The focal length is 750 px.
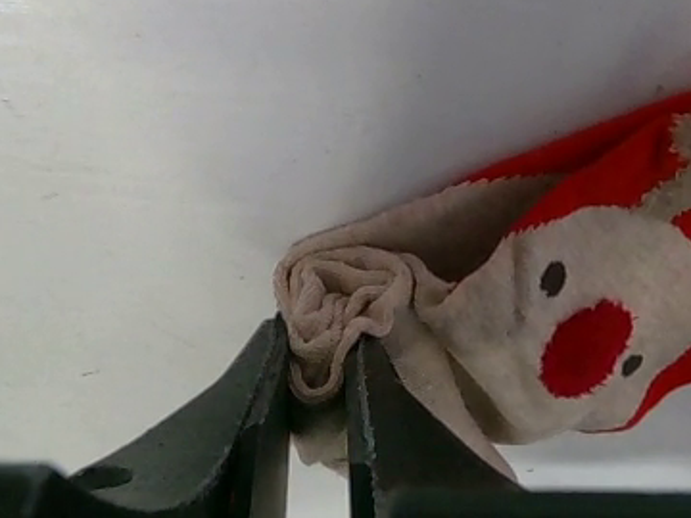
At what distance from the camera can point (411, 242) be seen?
0.147 meters

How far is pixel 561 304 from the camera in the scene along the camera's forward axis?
14.1cm

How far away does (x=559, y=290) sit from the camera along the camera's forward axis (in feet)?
0.457

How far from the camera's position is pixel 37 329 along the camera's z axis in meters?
0.171

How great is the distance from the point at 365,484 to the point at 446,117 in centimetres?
7.3

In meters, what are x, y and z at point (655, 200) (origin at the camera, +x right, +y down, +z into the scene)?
(0.055, -0.011, 0.133)

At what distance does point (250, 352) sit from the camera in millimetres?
125

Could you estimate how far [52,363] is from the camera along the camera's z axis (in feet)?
0.594

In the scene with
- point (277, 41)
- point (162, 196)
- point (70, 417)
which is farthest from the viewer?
point (70, 417)

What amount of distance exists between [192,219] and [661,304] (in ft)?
0.304

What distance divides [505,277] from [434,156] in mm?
26

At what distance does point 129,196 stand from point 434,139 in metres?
0.058

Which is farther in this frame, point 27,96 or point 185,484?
point 27,96

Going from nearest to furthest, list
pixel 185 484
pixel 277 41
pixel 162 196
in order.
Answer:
pixel 185 484, pixel 277 41, pixel 162 196

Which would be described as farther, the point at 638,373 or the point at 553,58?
the point at 638,373

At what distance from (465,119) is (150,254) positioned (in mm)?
69

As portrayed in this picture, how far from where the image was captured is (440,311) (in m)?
0.140

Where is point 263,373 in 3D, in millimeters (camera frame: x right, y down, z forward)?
(-12, 17, 113)

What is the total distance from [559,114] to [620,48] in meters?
0.015

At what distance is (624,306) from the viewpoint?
5.65 inches

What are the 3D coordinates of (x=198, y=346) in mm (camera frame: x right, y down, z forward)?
(-35, 20, 178)

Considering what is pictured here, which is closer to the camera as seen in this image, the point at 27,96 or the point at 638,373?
the point at 27,96

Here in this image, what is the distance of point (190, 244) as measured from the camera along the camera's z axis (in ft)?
0.497
